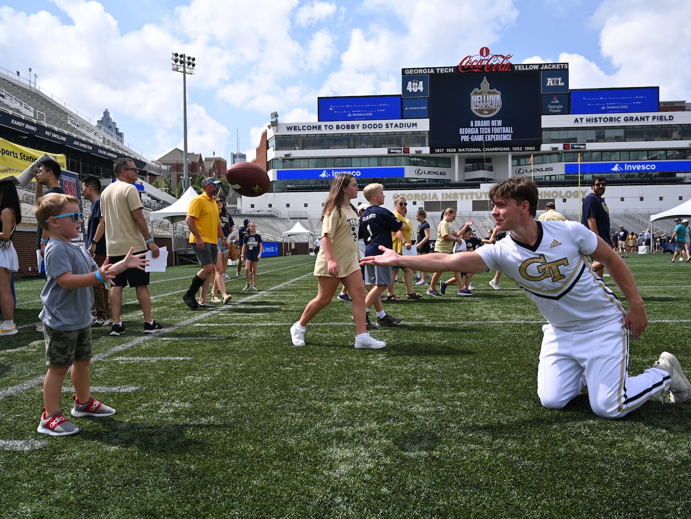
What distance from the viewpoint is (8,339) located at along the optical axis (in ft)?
18.2

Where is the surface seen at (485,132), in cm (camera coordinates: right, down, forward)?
(1637, -1488, 5847)

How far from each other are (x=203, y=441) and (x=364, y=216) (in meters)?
3.96

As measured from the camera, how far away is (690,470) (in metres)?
2.16

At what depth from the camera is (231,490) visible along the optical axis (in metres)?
2.12

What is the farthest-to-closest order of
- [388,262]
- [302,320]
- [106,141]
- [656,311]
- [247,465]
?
1. [106,141]
2. [656,311]
3. [302,320]
4. [388,262]
5. [247,465]

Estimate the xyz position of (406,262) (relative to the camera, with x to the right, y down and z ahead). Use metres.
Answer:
(0.35, 0.02, 2.85)

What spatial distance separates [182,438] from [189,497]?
0.67 meters

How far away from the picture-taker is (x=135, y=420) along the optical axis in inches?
118

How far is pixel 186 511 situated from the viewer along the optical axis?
77.1 inches

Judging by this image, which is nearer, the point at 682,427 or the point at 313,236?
the point at 682,427

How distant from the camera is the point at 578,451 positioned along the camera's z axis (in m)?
2.41

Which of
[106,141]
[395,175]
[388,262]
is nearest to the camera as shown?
[388,262]

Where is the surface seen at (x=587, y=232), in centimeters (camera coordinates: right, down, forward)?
(141, -16, 289)

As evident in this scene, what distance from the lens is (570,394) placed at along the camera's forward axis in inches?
117

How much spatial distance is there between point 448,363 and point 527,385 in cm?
81

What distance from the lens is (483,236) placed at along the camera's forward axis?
55.1m

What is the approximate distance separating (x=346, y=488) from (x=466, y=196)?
62.0 metres

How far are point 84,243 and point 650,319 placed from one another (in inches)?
325

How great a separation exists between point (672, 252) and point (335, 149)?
1669 inches

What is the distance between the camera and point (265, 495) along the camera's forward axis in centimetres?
207

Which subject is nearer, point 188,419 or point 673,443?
point 673,443

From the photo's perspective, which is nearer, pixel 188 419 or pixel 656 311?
pixel 188 419
